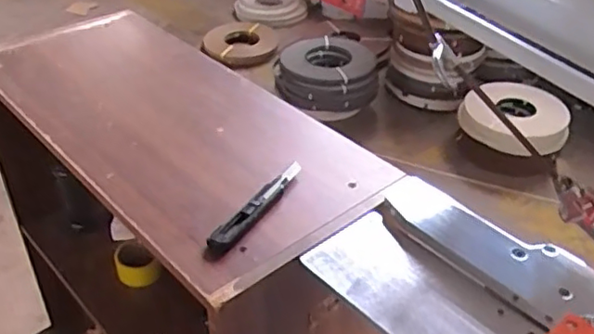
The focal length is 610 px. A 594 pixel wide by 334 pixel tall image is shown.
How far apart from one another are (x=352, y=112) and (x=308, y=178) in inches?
75.05

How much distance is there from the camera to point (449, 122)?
9.416 feet

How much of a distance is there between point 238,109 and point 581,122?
1.970 m

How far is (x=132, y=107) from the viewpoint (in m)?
1.044

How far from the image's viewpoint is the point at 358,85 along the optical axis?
278.1 cm

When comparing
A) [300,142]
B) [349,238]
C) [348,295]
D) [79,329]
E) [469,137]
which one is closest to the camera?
[348,295]

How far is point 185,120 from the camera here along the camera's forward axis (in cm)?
102.5

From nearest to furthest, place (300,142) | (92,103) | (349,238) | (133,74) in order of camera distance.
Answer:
(349,238) → (300,142) → (92,103) → (133,74)

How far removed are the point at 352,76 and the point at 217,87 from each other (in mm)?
1710

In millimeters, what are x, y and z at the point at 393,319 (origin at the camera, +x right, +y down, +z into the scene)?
(108, 171, 688)

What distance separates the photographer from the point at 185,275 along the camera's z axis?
2.349 ft

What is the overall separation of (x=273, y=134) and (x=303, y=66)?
1.978 metres

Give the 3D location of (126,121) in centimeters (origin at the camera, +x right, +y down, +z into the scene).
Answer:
(-28.7, -7.7, 103.3)

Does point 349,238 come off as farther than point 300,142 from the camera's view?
No

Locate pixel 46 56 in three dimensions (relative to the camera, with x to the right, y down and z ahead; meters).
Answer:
(-0.496, -0.220, 1.214)

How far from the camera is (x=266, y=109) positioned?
3.528 feet

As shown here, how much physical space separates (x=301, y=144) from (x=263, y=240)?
0.232 metres

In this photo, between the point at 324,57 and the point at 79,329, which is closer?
the point at 79,329

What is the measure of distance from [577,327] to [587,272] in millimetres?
150

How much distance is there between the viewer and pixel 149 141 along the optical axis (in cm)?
100.1

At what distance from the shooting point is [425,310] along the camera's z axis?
0.694m

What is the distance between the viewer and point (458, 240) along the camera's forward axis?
2.524ft
